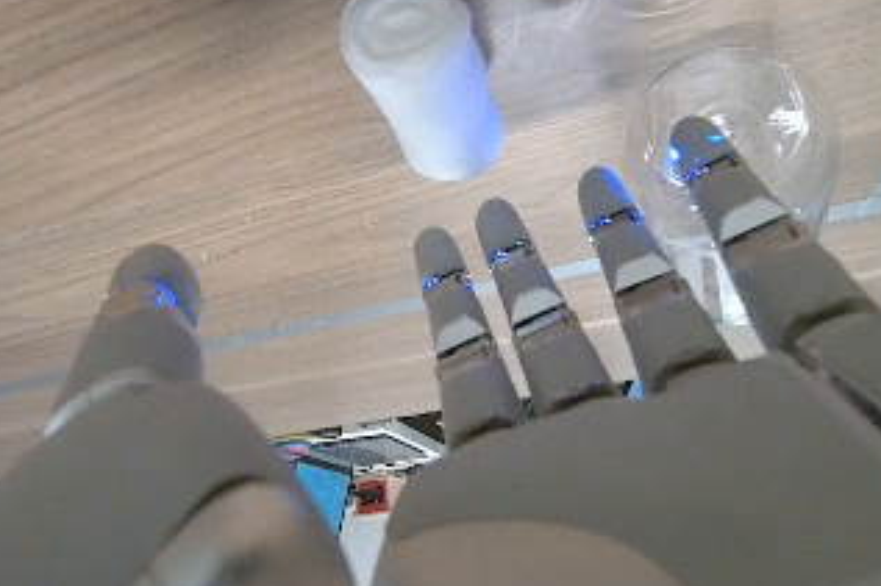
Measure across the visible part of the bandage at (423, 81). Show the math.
Actual size ~ 3.3 cm
Edge pixels: (373, 98), (487, 62)
Apparent size = sqrt((487 - 373)**2 + (98 - 62)**2) = 120 px
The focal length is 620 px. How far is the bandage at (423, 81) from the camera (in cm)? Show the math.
Depth = focal length * actual size / apparent size = 620 * 3.3 / 120 = 17.1 cm
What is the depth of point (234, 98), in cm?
20.4
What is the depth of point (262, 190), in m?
0.251
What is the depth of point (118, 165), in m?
0.231
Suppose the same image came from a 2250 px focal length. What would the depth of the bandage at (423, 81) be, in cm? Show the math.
Depth = focal length * actual size / apparent size = 2250 * 3.3 / 120 = 61.9 cm
